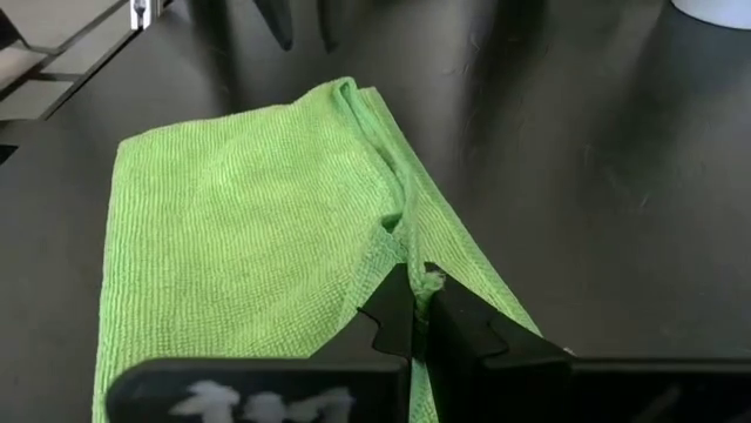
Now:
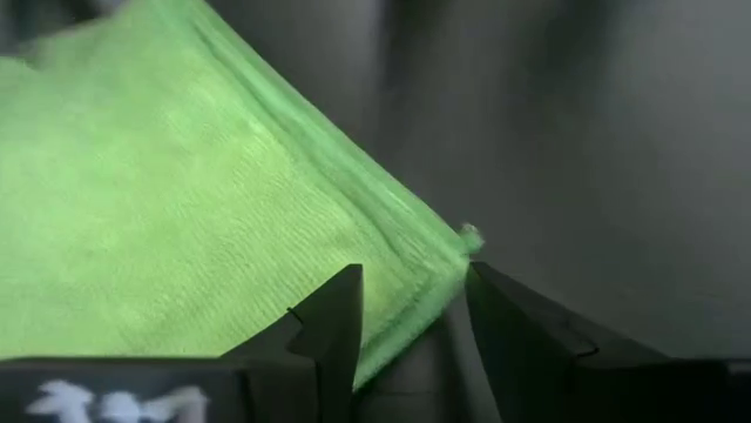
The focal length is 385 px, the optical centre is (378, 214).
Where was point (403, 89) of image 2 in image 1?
[479, 148]
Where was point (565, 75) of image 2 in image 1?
[617, 152]
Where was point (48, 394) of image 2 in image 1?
on the gripper
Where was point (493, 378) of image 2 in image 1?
on the gripper
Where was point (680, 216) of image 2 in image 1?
[714, 275]
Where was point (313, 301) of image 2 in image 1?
on the gripper
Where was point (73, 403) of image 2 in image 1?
on the gripper
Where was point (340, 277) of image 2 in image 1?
on the gripper
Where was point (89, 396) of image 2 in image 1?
on the gripper
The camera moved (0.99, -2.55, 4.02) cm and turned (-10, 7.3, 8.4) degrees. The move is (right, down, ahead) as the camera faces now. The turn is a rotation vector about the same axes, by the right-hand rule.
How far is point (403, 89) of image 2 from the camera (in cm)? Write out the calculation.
Same point in image 1: (479, 148)
Lens distortion: small
With the camera's turn undone = (479, 148) rotated by (10, -7.3, -8.4) degrees = (416, 67)
Parallax in y = 67 - 89 = -22 px
Pixels from centre = 67 - 214 = -147 px
Depth = (focal length * move down - pixels from centre * move ahead) / parallax = (385 * (-2.55) - (-147) * 4.02) / (-22) = (-981.75 - (-590.94)) / (-22) = -390.81 / (-22) = 17.8 cm
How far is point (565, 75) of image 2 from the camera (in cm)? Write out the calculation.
Same point in image 1: (617, 152)
Lens distortion: small
With the camera's turn undone = (617, 152) rotated by (10, -7.3, -8.4) degrees = (548, 56)
Parallax in y = 56 - 75 = -19 px
Pixels from centre = 56 - 214 = -158 px
Depth = (focal length * move down - pixels from centre * move ahead) / parallax = (385 * (-2.55) - (-158) * 4.02) / (-19) = (-981.75 - (-635.16)) / (-19) = -346.59 / (-19) = 18.2 cm
